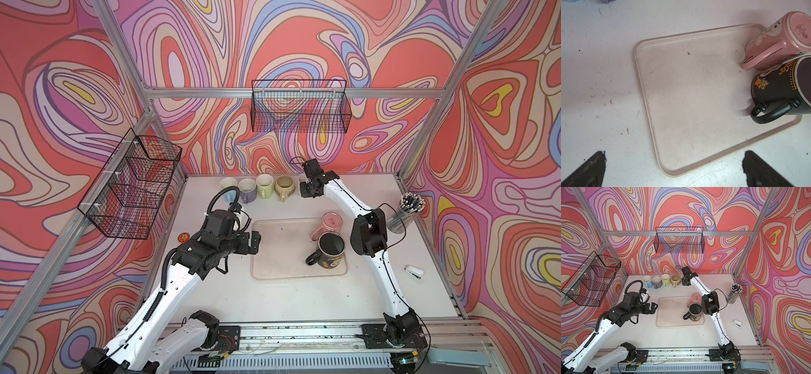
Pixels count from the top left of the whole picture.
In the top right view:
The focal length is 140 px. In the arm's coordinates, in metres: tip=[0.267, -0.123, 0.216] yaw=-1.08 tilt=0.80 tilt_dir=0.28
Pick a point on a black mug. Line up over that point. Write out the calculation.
Black mug: pixel (795, 86)
Going straight down, the gripper lands at: (651, 139)
Gap right in the picture ≈ 0.241 m
Gap up in the picture ≈ 0.084 m
Picture right, in the arm's axes = (cos(yaw), sin(yaw)) = (cos(-1.08), sin(-1.08)) = (0.471, -0.882)
Picture up, in the arm's axes = (-sin(yaw), cos(yaw)) = (0.882, 0.471)
Move = gap right · picture right + gap up · picture up = 0.241 · (0.471, -0.882) + 0.084 · (0.882, 0.471) = (0.188, -0.173) m
New position = tip + move = (0.267, -0.123) + (0.188, -0.173) = (0.455, -0.296) m
Length of the move = √(0.188² + (-0.173)²) = 0.255 m
Lined up already (within 0.02 m)? 0.255 ≥ 0.02, so no
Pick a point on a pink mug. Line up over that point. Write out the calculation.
Pink mug: pixel (782, 42)
Going straight down, the gripper lands at: (651, 139)
Gap right in the picture ≈ 0.243 m
Gap up in the picture ≈ 0.171 m
Picture right, in the arm's axes = (cos(yaw), sin(yaw)) = (cos(-1.08), sin(-1.08)) = (0.471, -0.882)
Picture up, in the arm's axes = (-sin(yaw), cos(yaw)) = (0.882, 0.471)
Move = gap right · picture right + gap up · picture up = 0.243 · (0.471, -0.882) + 0.171 · (0.882, 0.471) = (0.265, -0.134) m
New position = tip + move = (0.267, -0.123) + (0.265, -0.134) = (0.532, -0.257) m
Length of the move = √(0.265² + (-0.134)²) = 0.297 m
Lined up already (within 0.02 m)? 0.297 ≥ 0.02, so no
